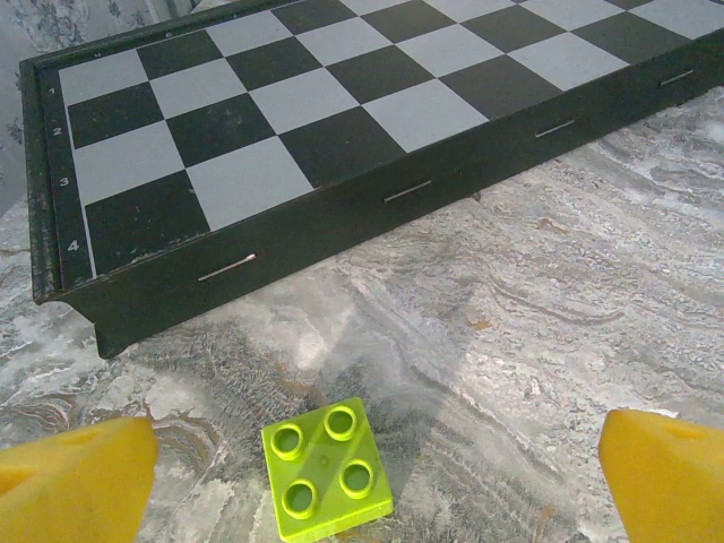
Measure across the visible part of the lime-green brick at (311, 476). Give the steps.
Physical size: about 3.2 cm
Opposite edges: (270, 490), (379, 454)
Size in the image = sqrt((379 - 270)^2 + (490 - 454)^2) = 115 px
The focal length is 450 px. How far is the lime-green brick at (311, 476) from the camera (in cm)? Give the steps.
Depth = focal length * physical size / size in the image = 450 * 3.2 / 115 = 12.5 cm
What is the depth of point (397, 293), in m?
0.18
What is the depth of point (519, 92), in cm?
19.6
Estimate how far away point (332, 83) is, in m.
0.21
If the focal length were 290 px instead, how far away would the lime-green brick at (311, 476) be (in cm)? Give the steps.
Depth = focal length * physical size / size in the image = 290 * 3.2 / 115 = 8.1 cm
